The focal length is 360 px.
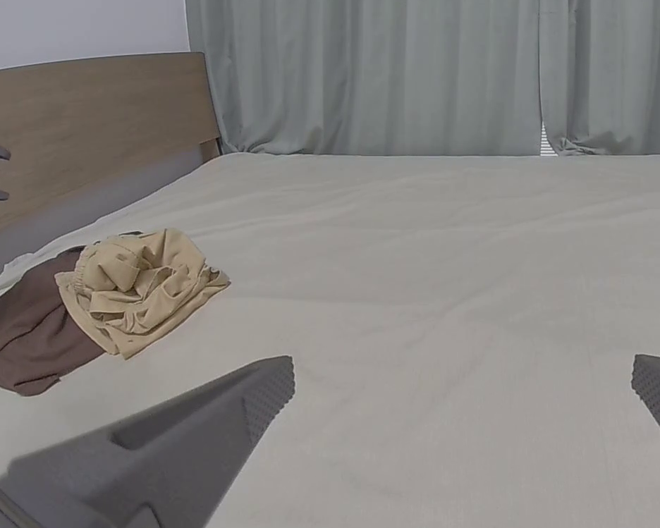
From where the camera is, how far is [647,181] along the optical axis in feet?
2.67

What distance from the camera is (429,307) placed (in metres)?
0.57

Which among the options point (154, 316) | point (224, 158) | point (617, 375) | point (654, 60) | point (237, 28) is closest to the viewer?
point (617, 375)

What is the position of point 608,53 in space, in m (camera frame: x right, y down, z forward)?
(0.951, -0.727, 0.884)

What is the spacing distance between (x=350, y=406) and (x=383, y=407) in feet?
0.13

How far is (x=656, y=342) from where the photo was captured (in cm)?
36.7

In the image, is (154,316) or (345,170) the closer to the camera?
(154,316)

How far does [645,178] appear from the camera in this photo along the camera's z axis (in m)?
0.83

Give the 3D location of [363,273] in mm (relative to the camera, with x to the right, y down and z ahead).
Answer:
(61, 17, 694)

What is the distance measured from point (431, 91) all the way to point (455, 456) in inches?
50.33

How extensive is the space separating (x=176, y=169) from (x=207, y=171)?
0.575 feet

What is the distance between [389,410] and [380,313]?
0.18 meters

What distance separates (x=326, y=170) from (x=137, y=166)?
70.7cm

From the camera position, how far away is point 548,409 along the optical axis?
35.6 centimetres

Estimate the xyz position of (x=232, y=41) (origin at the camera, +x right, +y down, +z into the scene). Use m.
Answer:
(-0.485, -0.920, 1.460)

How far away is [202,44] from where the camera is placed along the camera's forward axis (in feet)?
4.89

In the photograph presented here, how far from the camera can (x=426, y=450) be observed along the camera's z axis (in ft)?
1.21

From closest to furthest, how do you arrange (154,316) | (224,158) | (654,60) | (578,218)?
(154,316), (578,218), (654,60), (224,158)

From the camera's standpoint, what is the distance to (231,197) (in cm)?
117.2

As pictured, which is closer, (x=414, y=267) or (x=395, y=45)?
(x=414, y=267)

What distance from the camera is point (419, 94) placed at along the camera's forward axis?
1.29 metres

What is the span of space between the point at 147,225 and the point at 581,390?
3.500ft
